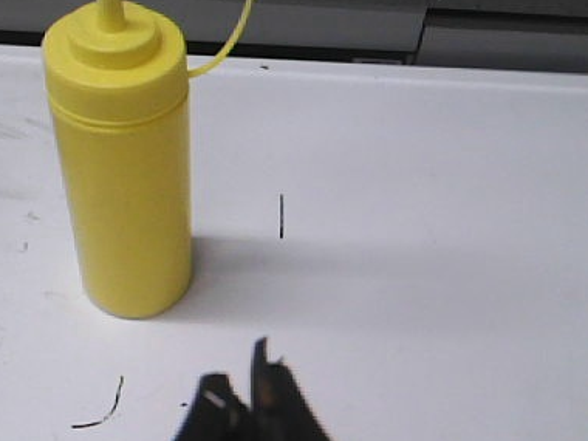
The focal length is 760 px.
Pixel (28, 118) is at a depth of 52cm.
Looking at pixel (263, 430) and pixel (266, 344), what sits nearer the lens is pixel (263, 430).
Pixel (274, 336) appears at a camera distance of 42cm.
Relative to the camera, pixel (239, 208) sits at a depth of 48cm.
Of pixel (138, 353) and pixel (469, 75), the more distant from the viewpoint is pixel (469, 75).
The real-world distance between pixel (469, 75) and pixel (138, 353) is approximately 34cm.
